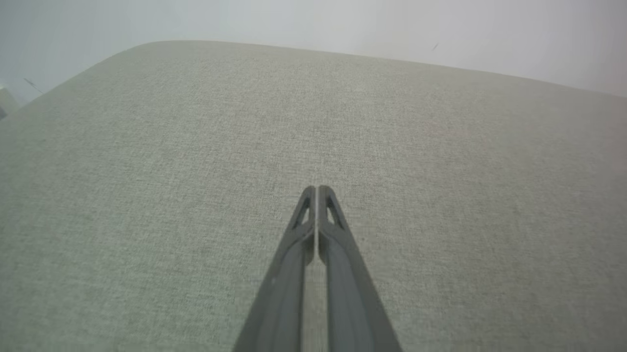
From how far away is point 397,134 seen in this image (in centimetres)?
21.8

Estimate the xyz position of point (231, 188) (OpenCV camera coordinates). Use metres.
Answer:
(-0.059, 0.002, 0.169)

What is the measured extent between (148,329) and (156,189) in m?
0.090

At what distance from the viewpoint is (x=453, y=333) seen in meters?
0.125

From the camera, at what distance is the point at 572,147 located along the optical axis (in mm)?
232

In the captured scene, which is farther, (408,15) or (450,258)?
(408,15)

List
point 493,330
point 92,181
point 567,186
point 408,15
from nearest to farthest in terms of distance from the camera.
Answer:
1. point 493,330
2. point 92,181
3. point 567,186
4. point 408,15

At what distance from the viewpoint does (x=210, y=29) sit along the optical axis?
52.9 cm

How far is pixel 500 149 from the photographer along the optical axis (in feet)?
0.716

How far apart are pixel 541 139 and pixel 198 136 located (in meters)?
0.338

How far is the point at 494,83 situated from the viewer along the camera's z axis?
34.6 cm

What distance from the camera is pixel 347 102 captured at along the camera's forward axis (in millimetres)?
247

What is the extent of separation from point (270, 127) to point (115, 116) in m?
0.149

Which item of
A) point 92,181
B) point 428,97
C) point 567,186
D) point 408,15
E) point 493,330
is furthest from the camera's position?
point 408,15

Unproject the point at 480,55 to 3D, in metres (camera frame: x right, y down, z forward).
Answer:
(0.393, -0.312, 0.542)

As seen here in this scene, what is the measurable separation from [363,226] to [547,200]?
15.7 cm

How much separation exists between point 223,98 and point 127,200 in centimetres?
13.3

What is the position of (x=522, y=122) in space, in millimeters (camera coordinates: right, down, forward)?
(236, -73, 259)

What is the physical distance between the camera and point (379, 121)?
0.228 metres

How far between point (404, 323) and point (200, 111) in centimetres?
23.6

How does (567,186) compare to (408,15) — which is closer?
(567,186)

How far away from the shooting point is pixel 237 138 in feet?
0.655

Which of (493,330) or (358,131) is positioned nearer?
(493,330)
